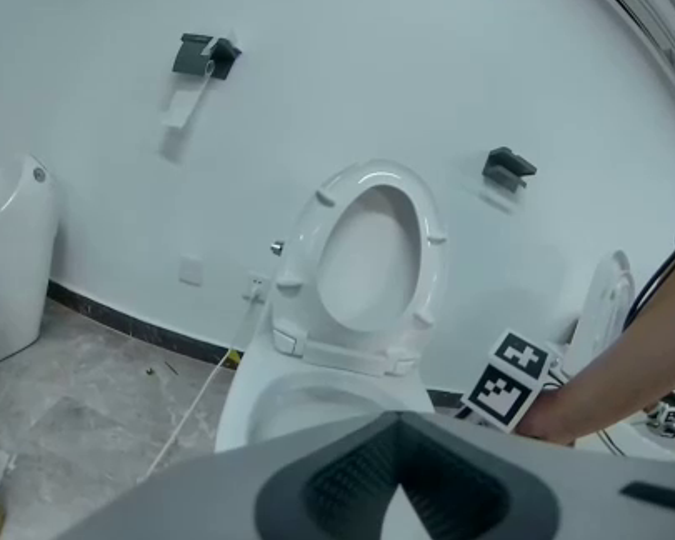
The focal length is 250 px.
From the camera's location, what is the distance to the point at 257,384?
397mm

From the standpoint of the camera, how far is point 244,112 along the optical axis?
0.787 metres

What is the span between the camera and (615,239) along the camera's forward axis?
0.849 m

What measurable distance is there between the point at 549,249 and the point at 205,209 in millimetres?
1390

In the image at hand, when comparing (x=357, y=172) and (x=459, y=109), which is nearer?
(x=357, y=172)

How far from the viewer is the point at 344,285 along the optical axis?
0.568 metres

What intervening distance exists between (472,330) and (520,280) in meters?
0.316

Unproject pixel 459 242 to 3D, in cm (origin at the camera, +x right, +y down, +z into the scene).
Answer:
(45.4, -11.1, 87.5)

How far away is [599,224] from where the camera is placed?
84.0cm

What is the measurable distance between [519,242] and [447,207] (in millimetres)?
370

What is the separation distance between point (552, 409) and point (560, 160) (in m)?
1.171

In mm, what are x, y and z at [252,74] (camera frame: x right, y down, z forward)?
(-317, -658, 759)

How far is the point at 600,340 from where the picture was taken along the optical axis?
0.567 meters

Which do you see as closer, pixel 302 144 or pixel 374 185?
pixel 374 185

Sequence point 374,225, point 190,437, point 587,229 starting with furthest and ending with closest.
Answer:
point 587,229
point 190,437
point 374,225

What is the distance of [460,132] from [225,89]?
2.737 ft

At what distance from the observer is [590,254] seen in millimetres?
871

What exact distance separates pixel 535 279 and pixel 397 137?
85.2 centimetres

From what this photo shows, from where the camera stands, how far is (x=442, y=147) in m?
0.804

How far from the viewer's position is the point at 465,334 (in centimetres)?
95.0

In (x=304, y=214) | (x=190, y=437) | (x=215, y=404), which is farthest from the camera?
(x=215, y=404)

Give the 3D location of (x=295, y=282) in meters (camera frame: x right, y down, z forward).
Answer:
(-0.081, 0.024, 0.500)
